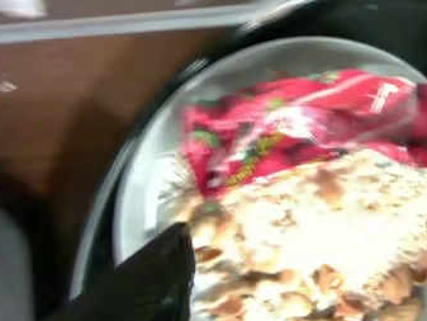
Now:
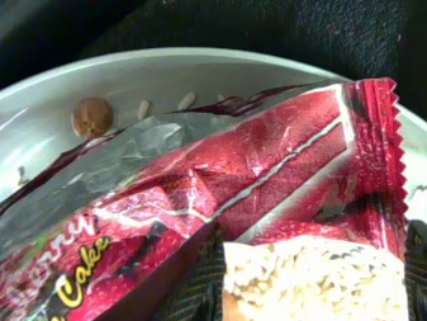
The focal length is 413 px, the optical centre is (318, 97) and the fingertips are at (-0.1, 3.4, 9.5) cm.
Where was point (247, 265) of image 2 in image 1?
[342, 161]
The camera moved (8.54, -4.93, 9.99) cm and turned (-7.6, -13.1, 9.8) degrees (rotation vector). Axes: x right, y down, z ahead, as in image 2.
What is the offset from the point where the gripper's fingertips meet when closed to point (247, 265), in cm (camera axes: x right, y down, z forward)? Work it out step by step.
Match in image 1: (342, 161)
Lens distortion: small
Without the rotation = (342, 161) rotated by (7.6, 13.1, -9.8) degrees = (445, 94)
Shift in x = 445 - 247 = 198 px
Pixels from centre = 445 - 318 = 127 px
Depth = (focal length * move right - pixels from centre * move ahead) / shift = (413 * 8.54 - 127 * 9.99) / 198 = (3527.02 - 1268.73) / 198 = 2258.29 / 198 = 11.4 cm
Right of the camera = (x - centre x) * depth / focal length = (247 - 318) * 11.4 / 413 = -2.0 cm
Down from the camera = (y - centre y) * depth / focal length = (265 - 97) * 11.4 / 413 = 4.6 cm
From the fingertips = (right, down, depth) - fingertips = (-2.0, 4.6, 11.4) - (-0.1, 3.4, 9.5) = (-1.9, 1.2, 1.9) cm
Would the fingertips close on that exact spot? no
